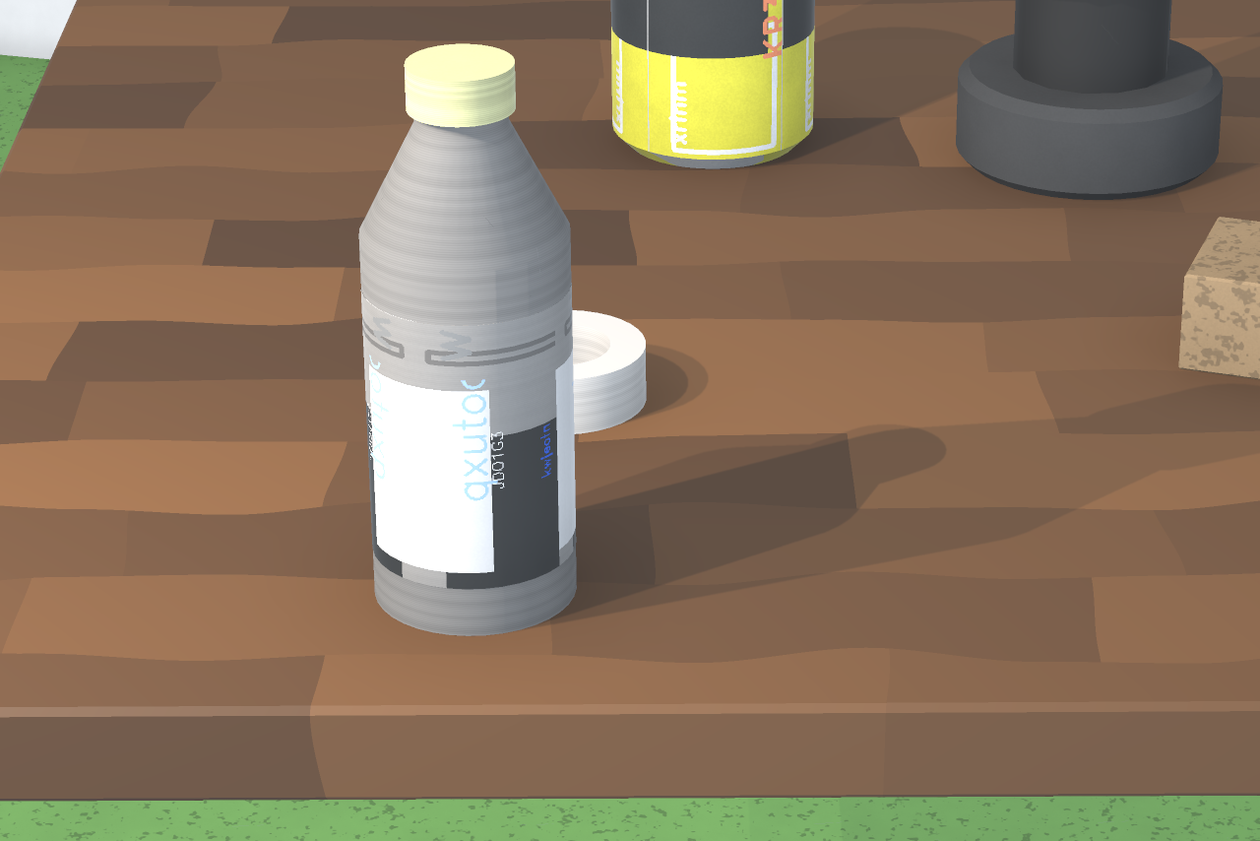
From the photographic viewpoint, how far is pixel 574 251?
1.268 meters

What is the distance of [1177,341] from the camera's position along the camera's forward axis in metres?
1.195

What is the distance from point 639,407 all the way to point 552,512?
14.1 centimetres

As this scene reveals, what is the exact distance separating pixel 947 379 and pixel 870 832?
4.403ft

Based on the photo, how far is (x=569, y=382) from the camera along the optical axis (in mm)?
1007

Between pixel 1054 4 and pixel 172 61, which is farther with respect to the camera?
pixel 172 61

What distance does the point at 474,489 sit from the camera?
997 millimetres

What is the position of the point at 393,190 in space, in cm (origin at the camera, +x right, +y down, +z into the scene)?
(-6.4, -6.3, 97.9)

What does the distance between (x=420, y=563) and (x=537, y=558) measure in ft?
0.108

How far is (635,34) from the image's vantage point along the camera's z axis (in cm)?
132.4

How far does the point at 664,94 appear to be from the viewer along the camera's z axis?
4.346ft

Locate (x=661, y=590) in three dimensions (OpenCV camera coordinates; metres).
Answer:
(0.009, 0.049, 1.040)

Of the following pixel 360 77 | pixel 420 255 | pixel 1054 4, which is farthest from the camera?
pixel 360 77

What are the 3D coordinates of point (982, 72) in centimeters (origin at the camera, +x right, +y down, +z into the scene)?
(13.0, -12.9, 132.9)

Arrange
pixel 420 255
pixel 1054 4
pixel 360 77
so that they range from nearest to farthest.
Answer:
pixel 420 255, pixel 1054 4, pixel 360 77

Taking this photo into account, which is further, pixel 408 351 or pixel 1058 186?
pixel 1058 186

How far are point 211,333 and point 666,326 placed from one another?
0.153 meters

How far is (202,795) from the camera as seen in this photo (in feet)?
3.255

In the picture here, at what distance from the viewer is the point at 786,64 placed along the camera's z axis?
132.6 cm

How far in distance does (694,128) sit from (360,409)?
0.230m

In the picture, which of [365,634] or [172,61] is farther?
[172,61]

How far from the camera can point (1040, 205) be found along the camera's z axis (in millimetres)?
1304

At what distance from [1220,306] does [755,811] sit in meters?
1.381
